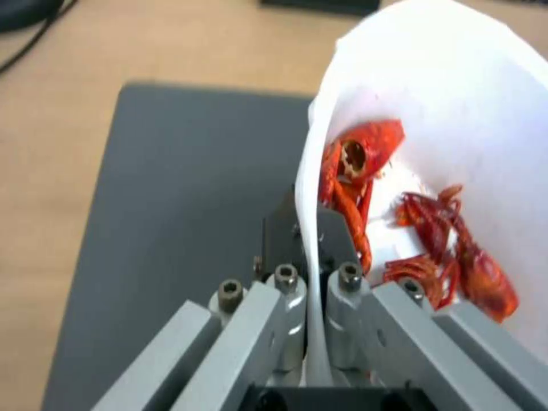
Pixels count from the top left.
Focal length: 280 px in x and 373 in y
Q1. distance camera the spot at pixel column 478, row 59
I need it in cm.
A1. Its depth is about 18.4 cm.

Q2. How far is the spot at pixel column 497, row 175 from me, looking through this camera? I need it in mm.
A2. Roughly 204 mm.

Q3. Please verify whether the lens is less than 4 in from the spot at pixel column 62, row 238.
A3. No

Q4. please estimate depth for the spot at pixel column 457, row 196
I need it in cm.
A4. About 22.3 cm.

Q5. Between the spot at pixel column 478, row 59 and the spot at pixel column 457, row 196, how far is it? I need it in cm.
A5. Best guess: 7.9 cm.

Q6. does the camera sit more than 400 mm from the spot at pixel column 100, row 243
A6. No

